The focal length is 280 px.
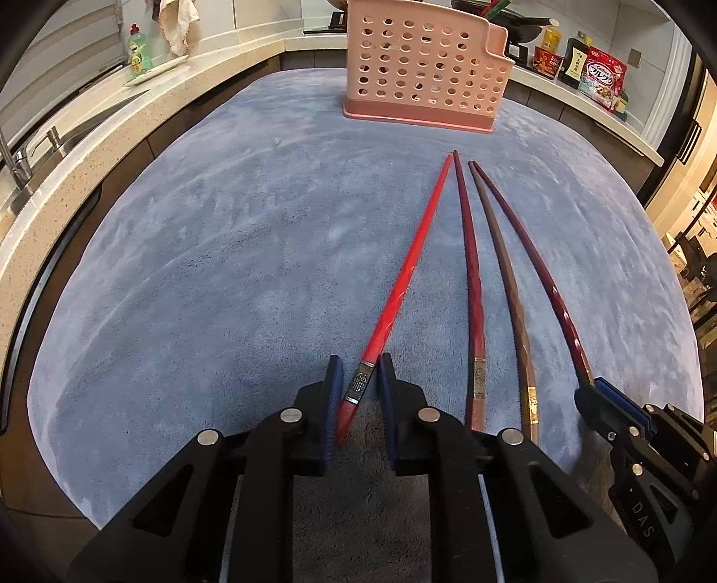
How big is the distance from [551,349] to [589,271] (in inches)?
3.76

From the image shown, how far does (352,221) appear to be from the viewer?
0.171 meters

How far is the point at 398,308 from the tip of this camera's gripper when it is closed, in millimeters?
34

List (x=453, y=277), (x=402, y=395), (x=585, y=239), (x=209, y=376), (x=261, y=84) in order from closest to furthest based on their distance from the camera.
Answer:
(x=402, y=395) → (x=209, y=376) → (x=453, y=277) → (x=585, y=239) → (x=261, y=84)

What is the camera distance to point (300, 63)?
0.538 metres

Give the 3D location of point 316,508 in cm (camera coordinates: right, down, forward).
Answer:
(-1.8, 9.2, 8.9)

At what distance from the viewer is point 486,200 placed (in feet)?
0.629

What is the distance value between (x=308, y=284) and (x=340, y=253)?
0.089ft

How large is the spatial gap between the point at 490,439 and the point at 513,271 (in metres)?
0.124

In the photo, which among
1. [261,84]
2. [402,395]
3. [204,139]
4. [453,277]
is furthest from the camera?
[261,84]

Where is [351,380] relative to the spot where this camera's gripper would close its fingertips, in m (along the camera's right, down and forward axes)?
(-0.004, 0.006, -0.010)

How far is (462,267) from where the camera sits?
0.157 meters

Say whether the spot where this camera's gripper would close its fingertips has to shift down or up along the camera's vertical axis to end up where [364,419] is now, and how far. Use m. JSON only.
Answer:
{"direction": "down", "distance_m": 0.022}

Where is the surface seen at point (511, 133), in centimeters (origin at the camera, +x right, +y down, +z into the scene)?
(20.4, -21.1, 28.5)

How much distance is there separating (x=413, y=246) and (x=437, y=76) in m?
0.209

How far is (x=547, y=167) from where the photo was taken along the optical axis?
0.247 meters

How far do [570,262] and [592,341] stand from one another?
0.066 meters

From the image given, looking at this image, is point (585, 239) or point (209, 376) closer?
point (209, 376)

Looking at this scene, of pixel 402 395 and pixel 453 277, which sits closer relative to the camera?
pixel 402 395

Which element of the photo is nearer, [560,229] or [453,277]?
[453,277]

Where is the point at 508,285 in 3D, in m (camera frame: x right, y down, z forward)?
(0.090, -0.003, 0.151)

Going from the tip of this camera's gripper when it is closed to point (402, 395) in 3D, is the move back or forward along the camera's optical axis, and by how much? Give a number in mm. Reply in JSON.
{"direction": "back", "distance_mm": 41}

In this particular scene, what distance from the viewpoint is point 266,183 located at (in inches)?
7.42

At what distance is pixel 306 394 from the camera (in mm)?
89

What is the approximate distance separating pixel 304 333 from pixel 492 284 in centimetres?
11.1

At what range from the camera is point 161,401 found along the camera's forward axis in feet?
0.346

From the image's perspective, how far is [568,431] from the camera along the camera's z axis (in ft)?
0.348
